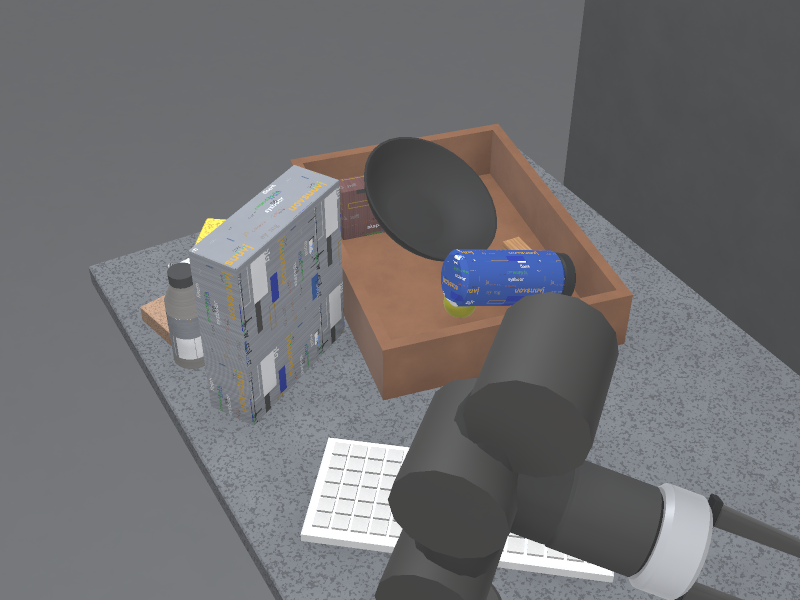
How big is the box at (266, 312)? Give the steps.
Real span ≈ 24.0 cm
Endpoints: (262, 191), (270, 408)
Span in pixels = √((270 - 262)² + (408 - 191)²) = 217 px
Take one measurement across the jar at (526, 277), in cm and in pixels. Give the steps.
Real span ≈ 16.0 cm
Endpoints: (441, 277), (575, 277)
Span in pixels = 575 - 441 = 134 px
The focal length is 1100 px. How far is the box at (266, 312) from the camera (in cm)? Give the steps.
Distance = focal length × real span / span in pixels = 1100 × 24.0 / 217 = 121.7 cm
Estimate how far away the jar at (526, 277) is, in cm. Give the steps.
Distance = focal length × real span / span in pixels = 1100 × 16.0 / 134 = 131.3 cm
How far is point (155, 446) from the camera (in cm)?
213.7
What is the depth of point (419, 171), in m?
1.431
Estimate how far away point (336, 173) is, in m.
1.494
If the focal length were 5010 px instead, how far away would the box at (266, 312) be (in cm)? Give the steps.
Distance = focal length × real span / span in pixels = 5010 × 24.0 / 217 = 554.1 cm
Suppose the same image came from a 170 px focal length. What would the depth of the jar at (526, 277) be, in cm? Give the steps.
Distance = focal length × real span / span in pixels = 170 × 16.0 / 134 = 20.3 cm
